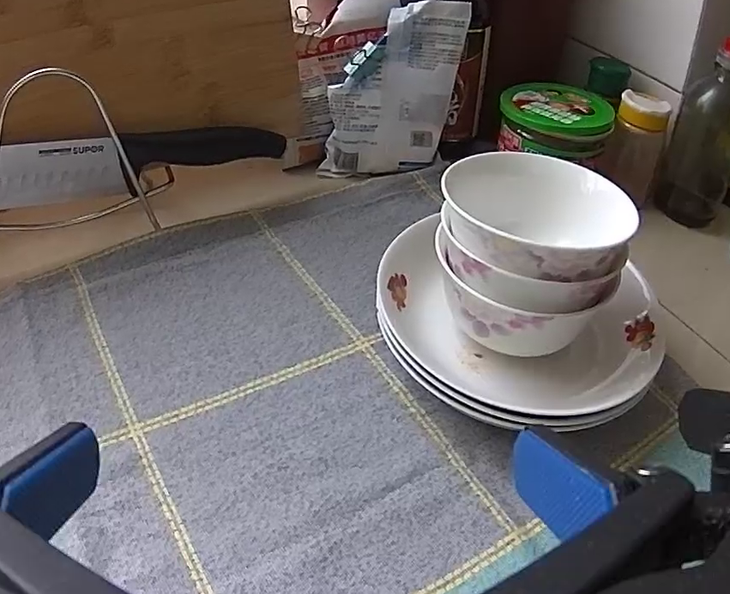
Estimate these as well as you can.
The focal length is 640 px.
distance the surface at (x=487, y=455) to the surface at (x=540, y=541) ... 60 mm
measured depth of the surface at (x=369, y=269) ... 464 mm
the surface at (x=106, y=417)–the surface at (x=62, y=328) distance ... 88 mm
z offset the surface at (x=348, y=62) from the surface at (x=106, y=417) ... 211 mm
est. distance the surface at (x=348, y=62) to the surface at (x=369, y=269) ... 212 mm
the surface at (x=70, y=471) depth estimate ... 124 mm
closest to lens, the surface at (x=540, y=541) or the surface at (x=62, y=328) ... the surface at (x=540, y=541)
